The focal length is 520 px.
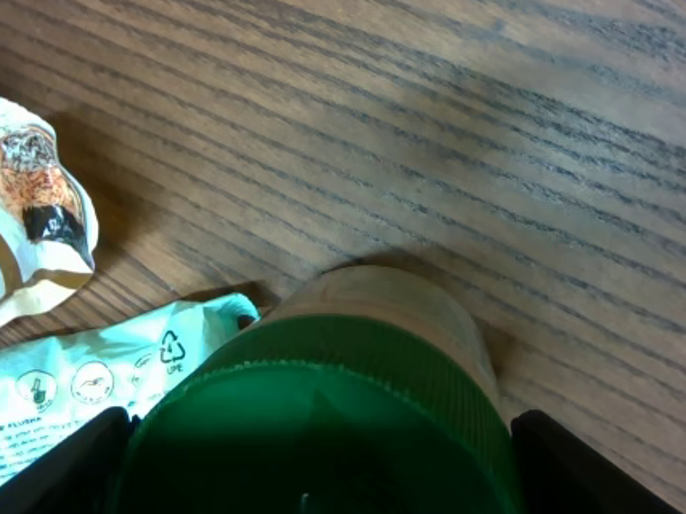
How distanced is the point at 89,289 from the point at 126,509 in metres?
0.117

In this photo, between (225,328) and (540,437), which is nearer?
(540,437)

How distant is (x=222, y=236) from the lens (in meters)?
0.163

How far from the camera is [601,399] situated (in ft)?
0.478

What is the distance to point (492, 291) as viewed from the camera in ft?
0.485

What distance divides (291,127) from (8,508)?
0.384 ft

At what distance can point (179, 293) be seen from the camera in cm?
16.9

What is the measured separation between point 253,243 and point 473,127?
0.073 meters

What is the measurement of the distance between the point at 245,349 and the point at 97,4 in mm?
139

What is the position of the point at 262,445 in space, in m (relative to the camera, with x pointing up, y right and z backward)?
(-0.027, -0.011, -0.074)

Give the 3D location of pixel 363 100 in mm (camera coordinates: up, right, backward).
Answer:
(45, 6, -147)

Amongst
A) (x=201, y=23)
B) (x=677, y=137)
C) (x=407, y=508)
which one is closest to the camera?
(x=407, y=508)

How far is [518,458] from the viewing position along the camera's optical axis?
0.295 ft

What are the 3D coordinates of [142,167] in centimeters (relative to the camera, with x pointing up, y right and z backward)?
(2.9, -6.4, -16.5)

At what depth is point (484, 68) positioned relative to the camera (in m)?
0.140

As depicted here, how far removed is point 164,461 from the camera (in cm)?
7.6

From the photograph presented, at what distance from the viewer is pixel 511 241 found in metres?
0.145

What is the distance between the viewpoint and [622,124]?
0.135 metres

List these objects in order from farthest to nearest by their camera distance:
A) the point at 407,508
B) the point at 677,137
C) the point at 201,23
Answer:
the point at 201,23, the point at 677,137, the point at 407,508

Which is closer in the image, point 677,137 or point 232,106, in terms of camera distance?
point 677,137

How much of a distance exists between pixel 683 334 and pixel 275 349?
118mm

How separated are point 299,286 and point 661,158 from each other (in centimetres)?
10.5

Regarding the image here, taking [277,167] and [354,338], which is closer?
[354,338]
